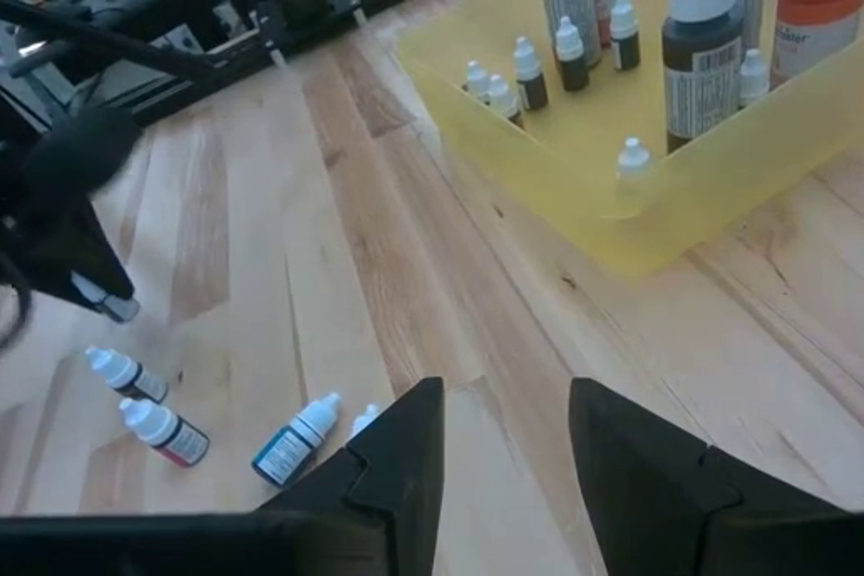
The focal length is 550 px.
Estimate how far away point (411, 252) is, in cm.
33.1
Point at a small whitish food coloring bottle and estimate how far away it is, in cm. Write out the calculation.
Position in the image: (131, 379)
Endpoints: (88, 350), (162, 399)
Size in pixels = √((162 - 88)² + (399 - 350)²) = 89 px
Physical size ≈ 4.6 cm
Depth = focal length × physical size / size in pixels = 550 × 4.6 / 89 = 28.4 cm
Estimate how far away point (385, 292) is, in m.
0.315
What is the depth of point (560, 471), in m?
0.212
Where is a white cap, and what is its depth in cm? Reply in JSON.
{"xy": [566, 36], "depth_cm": 36.3}
